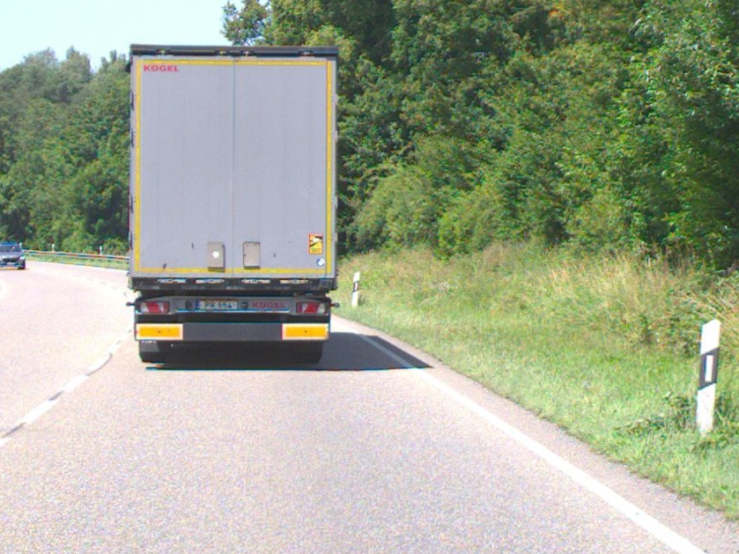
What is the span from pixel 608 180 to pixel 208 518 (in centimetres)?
5003

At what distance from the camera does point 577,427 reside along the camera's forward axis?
83.4 feet

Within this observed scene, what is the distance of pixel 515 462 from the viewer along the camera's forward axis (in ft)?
69.3

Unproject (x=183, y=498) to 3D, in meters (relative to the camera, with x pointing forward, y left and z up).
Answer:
(17.93, 1.11, -1.31)

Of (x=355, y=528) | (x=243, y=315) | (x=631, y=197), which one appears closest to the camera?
(x=355, y=528)

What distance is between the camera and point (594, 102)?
71.7 meters

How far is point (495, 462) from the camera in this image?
21.1 m

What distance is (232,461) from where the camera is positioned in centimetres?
2113

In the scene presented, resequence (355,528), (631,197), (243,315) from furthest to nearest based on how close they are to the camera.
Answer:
1. (631,197)
2. (243,315)
3. (355,528)

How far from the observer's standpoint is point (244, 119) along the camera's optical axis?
3609cm

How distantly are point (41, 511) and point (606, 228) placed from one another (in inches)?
1951

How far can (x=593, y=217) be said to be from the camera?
7070 cm

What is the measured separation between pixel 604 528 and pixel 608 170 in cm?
4994

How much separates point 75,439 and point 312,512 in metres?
6.36

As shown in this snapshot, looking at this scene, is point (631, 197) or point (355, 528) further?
point (631, 197)

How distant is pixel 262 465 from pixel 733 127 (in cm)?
2548

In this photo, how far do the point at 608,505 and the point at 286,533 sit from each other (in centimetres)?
260

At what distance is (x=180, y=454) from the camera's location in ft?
69.8

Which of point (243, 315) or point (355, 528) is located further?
point (243, 315)

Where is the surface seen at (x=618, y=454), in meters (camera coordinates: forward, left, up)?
(22.00, -1.81, -1.28)

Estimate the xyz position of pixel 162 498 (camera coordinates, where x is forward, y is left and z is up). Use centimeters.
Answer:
(1789, 123, -130)

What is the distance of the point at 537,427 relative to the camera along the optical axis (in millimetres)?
25217
